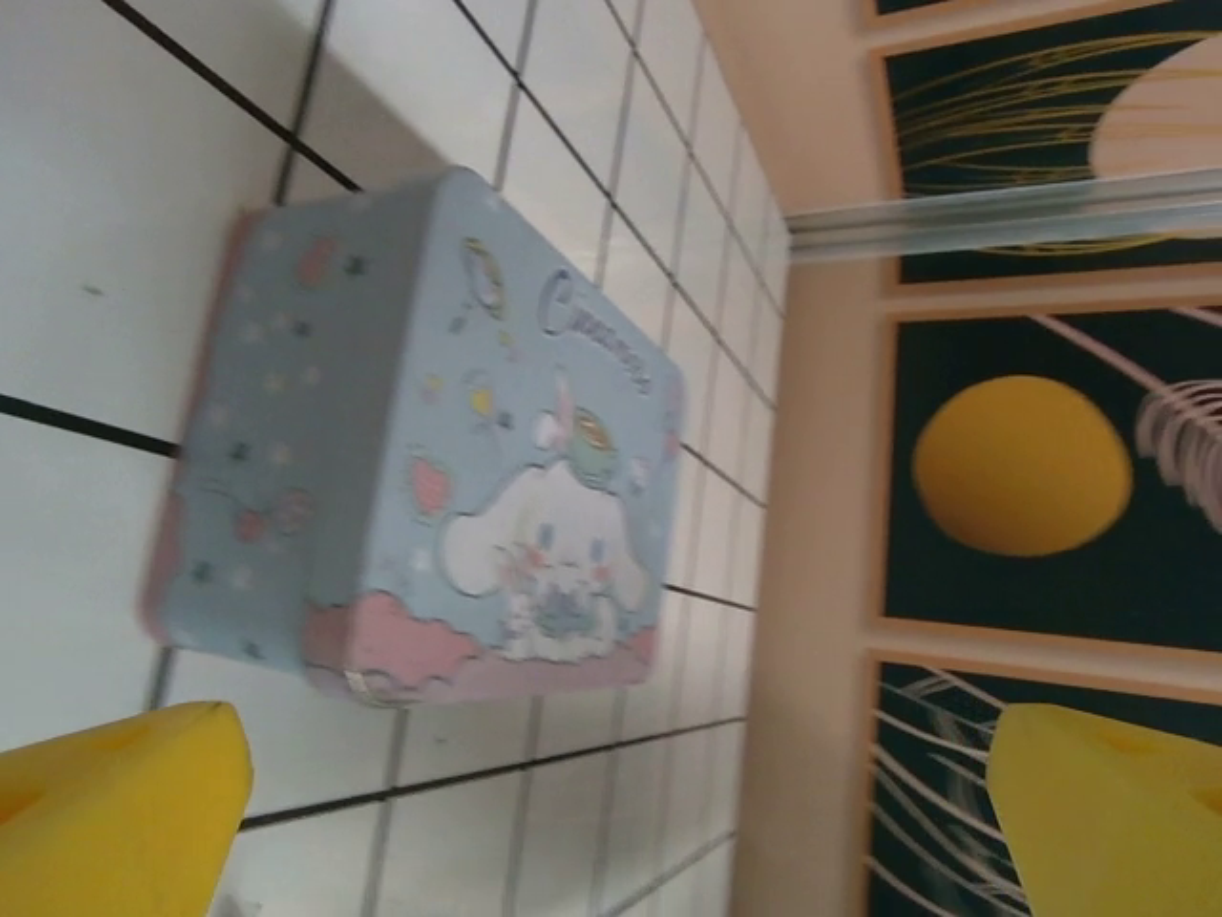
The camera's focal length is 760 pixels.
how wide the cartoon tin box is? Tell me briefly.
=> To fit around the cartoon tin box, the fingers should spread 0.125 metres.
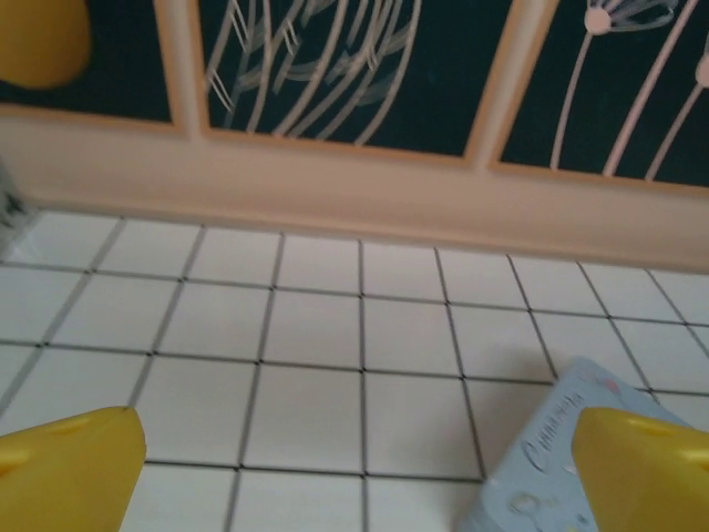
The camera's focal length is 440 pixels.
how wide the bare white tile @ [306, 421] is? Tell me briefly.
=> To fit around the bare white tile @ [306, 421], the fingers should spread 0.093 metres.
